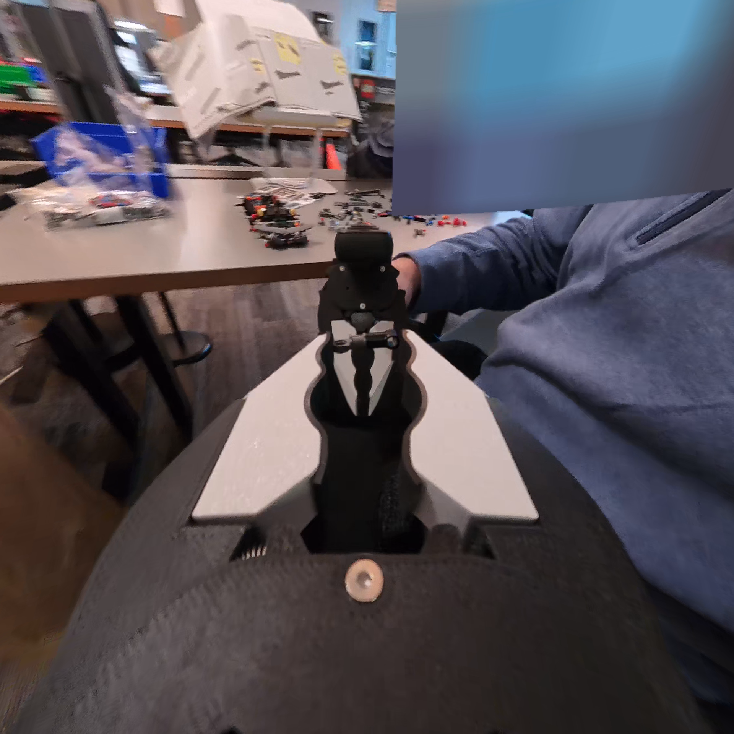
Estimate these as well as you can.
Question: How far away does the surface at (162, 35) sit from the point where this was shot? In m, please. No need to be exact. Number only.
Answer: 4.84

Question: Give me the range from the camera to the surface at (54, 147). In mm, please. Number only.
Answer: 660

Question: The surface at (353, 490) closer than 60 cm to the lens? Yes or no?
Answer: yes

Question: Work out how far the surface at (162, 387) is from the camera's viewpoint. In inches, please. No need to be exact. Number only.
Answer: 40

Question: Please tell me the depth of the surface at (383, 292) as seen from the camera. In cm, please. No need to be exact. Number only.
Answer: 31

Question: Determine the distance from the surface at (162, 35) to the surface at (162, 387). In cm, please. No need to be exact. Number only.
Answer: 698

